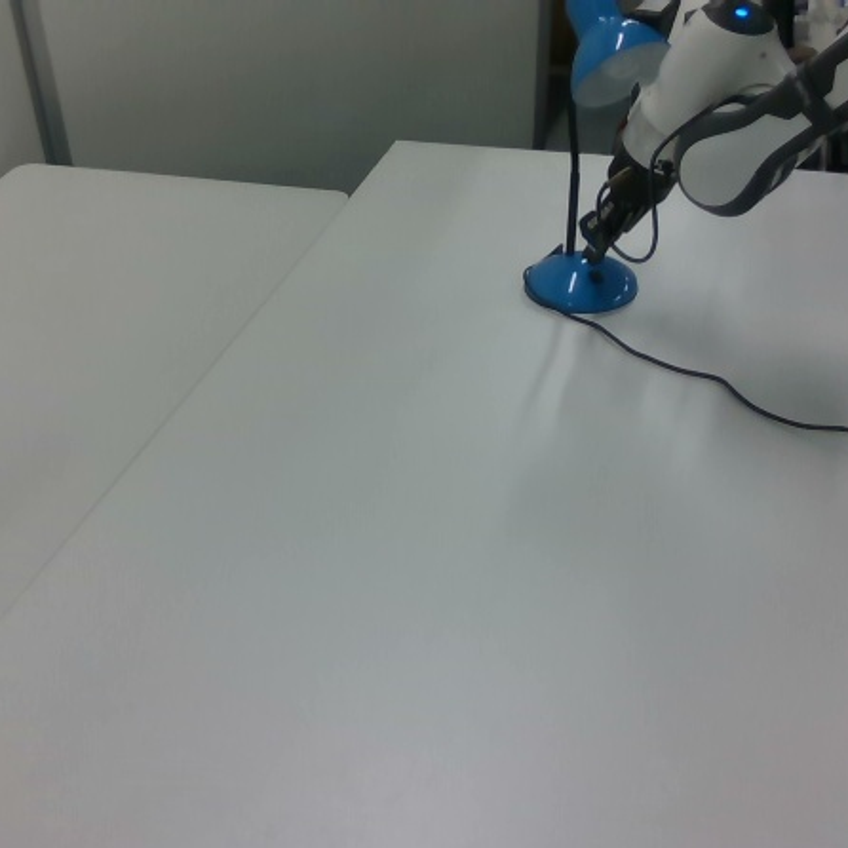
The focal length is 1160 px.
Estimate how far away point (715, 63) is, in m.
1.133
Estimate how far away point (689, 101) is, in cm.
117.2
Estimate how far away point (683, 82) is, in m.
1.163
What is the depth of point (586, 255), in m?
1.414
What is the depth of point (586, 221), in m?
1.325
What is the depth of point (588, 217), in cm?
132.8
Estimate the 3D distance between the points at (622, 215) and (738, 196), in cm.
24.1
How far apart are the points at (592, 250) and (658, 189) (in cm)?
13.9
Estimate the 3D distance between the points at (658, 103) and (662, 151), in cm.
5.0
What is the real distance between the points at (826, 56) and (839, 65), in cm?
1.5
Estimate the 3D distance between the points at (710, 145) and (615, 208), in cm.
22.3
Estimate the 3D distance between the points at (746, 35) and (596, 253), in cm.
34.3
